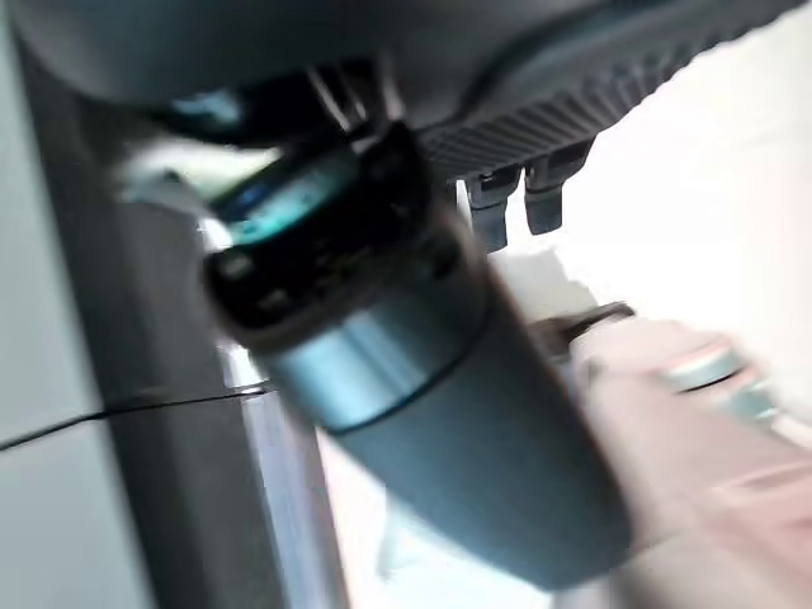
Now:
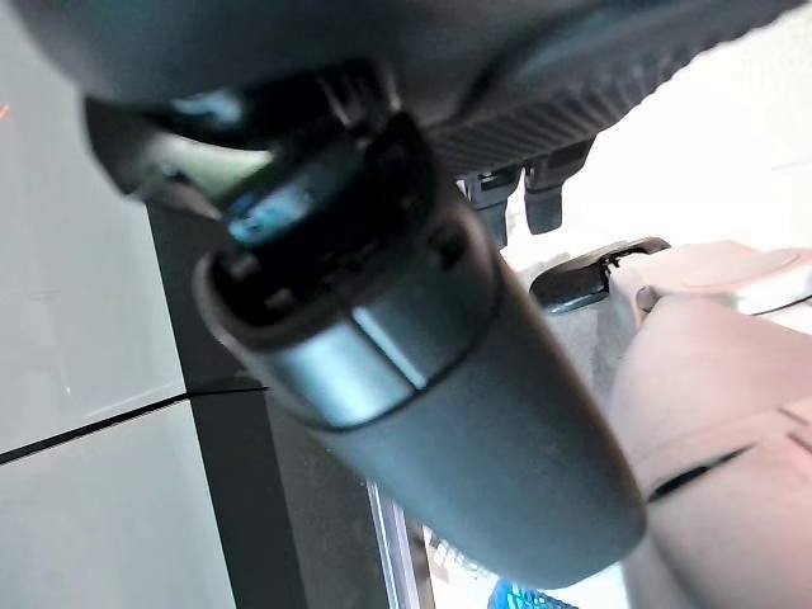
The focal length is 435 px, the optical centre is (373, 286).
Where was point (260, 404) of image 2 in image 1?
hidden
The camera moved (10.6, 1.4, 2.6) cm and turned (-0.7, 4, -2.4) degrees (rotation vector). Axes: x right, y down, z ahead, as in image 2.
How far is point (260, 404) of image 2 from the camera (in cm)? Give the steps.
Same point in image 1: hidden, so can't triangulate
Depth by eye ≈ 59.5 cm
